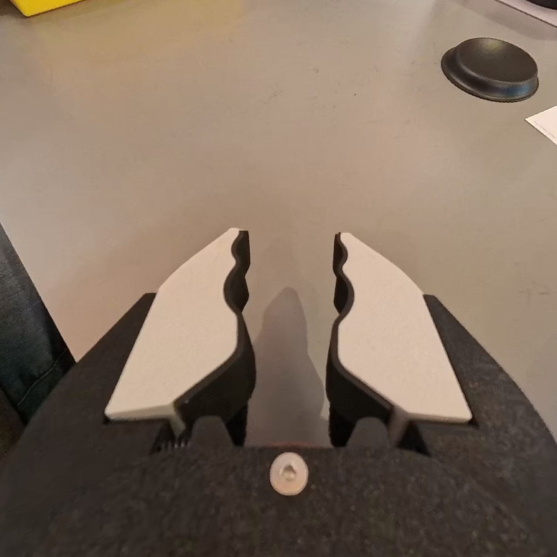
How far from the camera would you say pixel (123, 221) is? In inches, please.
It's roughly 8.0 in from the lens.

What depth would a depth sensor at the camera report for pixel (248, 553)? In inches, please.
Depth: 1.7 in.

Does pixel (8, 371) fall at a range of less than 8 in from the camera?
Nope.

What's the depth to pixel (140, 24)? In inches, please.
Close to 11.9 in.

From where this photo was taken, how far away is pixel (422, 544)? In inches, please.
Pixel (422, 544) sits about 1.7 in away.

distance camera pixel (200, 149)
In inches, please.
The depth is 9.1 in.

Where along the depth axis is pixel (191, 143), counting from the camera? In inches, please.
Roughly 9.2 in.

